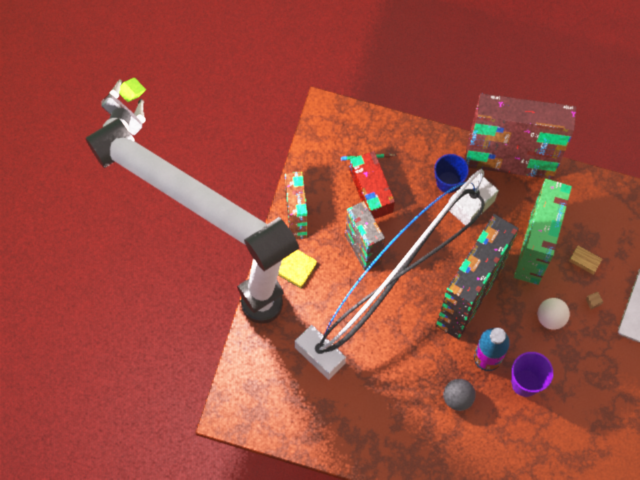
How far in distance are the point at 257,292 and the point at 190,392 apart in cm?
102.8

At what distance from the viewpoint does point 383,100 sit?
4.244m

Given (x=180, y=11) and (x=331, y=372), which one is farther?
(x=180, y=11)

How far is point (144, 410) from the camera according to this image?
12.996 feet

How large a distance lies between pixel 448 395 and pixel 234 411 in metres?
0.449

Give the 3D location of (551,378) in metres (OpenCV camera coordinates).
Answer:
(0.473, 0.283, 3.074)

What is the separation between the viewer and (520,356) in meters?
3.089

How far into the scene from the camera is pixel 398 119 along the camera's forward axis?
132.53 inches

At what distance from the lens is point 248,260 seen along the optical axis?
4093 millimetres

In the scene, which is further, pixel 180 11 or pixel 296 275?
pixel 180 11

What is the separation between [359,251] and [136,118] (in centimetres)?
55.4

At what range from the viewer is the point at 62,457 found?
3921mm

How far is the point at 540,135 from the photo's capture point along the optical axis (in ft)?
10.182

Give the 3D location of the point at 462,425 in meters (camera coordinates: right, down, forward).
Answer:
(0.298, 0.389, 3.148)

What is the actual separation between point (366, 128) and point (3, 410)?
1.314 m

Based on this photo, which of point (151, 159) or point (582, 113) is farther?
point (582, 113)

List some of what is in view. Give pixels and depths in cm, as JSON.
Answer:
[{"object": "box", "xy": [364, 235], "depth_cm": 309.0}]

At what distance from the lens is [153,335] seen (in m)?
4.025
